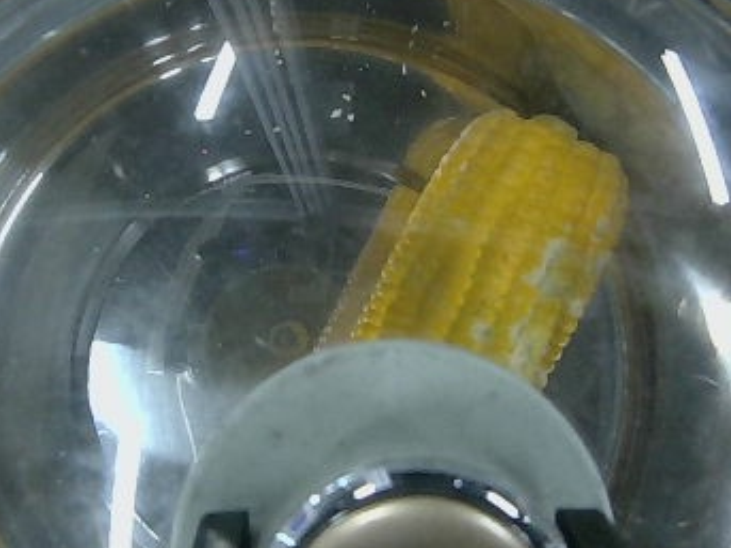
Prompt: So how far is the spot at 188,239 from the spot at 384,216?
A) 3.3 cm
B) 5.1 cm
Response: B

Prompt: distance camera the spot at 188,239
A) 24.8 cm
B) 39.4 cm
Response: A

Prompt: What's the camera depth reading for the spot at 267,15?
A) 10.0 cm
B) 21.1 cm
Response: B

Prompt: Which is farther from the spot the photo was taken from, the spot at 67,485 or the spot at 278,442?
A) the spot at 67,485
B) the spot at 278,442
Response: A

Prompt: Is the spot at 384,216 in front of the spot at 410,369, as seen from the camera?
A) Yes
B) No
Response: B

